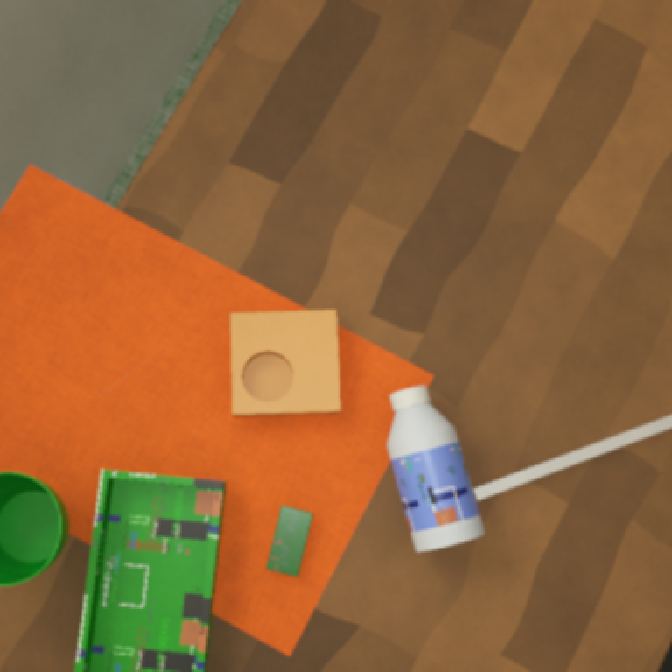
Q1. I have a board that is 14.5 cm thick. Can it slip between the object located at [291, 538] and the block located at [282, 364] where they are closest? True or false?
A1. False.

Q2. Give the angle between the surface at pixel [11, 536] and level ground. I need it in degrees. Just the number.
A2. 0

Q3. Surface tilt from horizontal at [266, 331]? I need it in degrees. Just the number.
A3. 0

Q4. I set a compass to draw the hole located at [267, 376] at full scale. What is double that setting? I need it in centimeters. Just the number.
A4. 4.1

